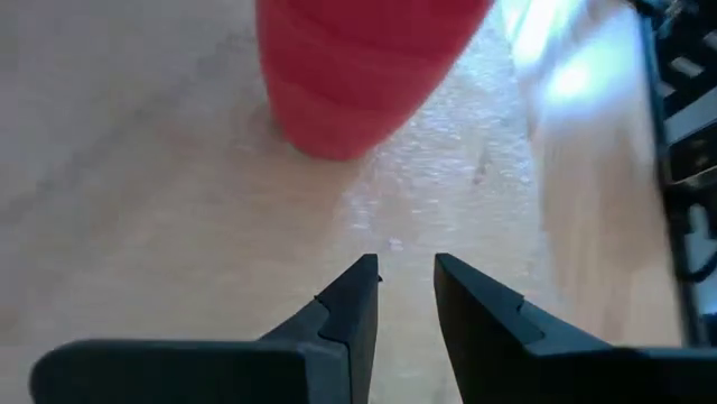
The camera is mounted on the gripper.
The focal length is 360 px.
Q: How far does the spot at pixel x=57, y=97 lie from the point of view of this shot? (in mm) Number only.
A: 167
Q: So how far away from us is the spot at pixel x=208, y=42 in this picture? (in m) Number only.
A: 0.210
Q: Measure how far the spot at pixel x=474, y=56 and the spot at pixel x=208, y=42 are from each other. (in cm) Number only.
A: 19.3
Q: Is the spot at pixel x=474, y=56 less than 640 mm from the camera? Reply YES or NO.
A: YES
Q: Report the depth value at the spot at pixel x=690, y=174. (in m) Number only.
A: 0.248
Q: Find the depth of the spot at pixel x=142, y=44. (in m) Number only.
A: 0.196
